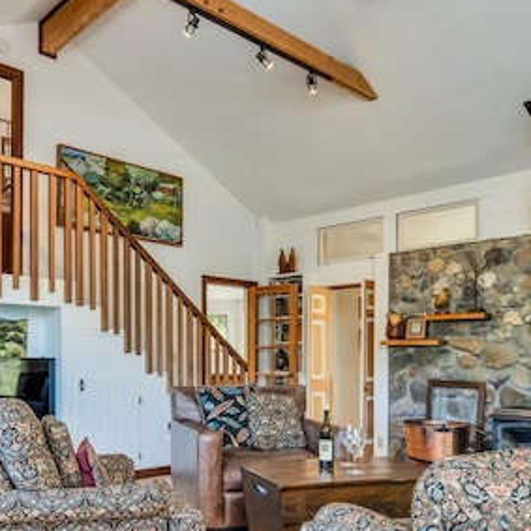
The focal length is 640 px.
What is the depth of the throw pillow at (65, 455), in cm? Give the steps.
Endpoints: (50, 415), (77, 487)
Physical span ≈ 36.5 cm
Apparent span = √((77 − 50)² + (487 − 415)²) = 77 px
Distance from the camera = focal length × physical span ÷ apparent span = 640 × 36.5 ÷ 77 = 303.4 cm
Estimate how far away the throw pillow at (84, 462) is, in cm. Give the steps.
Endpoints: (85, 437), (86, 487)
Physical span ≈ 23.6 cm
Apparent span = √((86 − 85)² + (487 − 437)²) = 50 px
Distance from the camera = focal length × physical span ÷ apparent span = 640 × 23.6 ÷ 50 = 302.1 cm
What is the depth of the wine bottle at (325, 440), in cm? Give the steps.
Endpoints: (326, 409), (326, 471)
Physical span ≈ 35.4 cm
Apparent span = 471 − 409 = 62 px
Distance from the camera = focal length × physical span ÷ apparent span = 640 × 35.4 ÷ 62 = 365.4 cm
